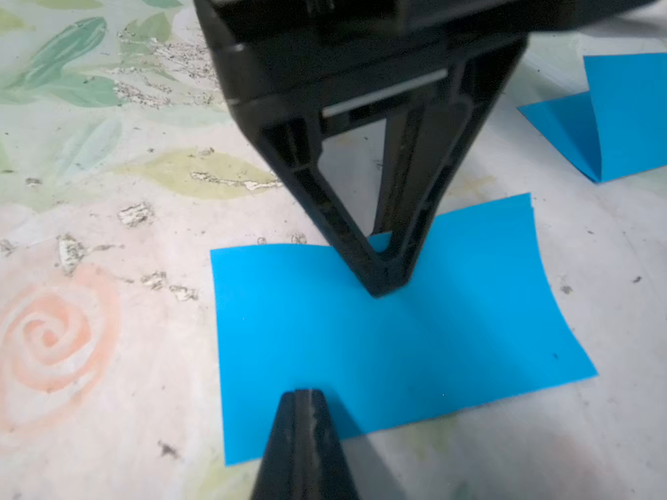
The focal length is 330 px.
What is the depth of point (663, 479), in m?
0.10
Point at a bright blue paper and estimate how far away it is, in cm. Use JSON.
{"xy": [466, 340], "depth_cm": 11.7}
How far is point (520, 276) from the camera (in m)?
0.13
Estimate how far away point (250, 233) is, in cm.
13.1
